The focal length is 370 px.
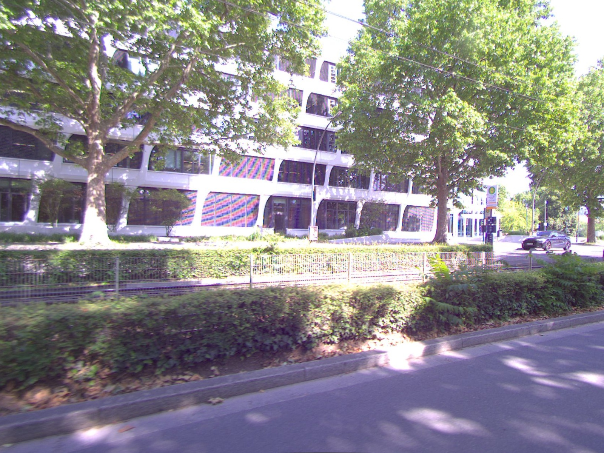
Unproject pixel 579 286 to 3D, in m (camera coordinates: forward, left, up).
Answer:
(7.08, -5.56, -1.16)

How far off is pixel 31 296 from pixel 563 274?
1007 cm

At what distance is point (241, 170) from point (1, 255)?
27.4m

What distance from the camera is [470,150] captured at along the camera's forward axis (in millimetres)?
29944

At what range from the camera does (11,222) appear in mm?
23286

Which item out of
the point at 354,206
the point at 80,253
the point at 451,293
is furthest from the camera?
the point at 354,206

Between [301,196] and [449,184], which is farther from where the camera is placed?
[301,196]

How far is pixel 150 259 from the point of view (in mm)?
10201

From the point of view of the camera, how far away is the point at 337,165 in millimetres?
40157

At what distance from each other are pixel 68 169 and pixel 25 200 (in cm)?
354

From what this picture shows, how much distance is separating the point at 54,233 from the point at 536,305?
80.0 feet

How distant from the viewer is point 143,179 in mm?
31738

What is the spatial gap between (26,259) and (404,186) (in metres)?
40.5

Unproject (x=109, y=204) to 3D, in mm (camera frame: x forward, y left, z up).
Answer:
(26432, 13112, 1439)

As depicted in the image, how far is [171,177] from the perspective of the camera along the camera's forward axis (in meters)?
32.7

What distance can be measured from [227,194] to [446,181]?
20196mm

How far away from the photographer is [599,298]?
738cm

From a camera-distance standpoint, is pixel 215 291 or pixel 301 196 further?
pixel 301 196

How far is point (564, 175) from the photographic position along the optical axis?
1727 inches

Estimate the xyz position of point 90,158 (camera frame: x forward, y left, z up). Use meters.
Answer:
(20.43, 11.13, 3.44)

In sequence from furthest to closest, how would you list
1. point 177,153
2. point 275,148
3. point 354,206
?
point 354,206 > point 275,148 > point 177,153

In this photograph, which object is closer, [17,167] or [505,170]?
[505,170]

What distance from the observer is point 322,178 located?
39.2 meters
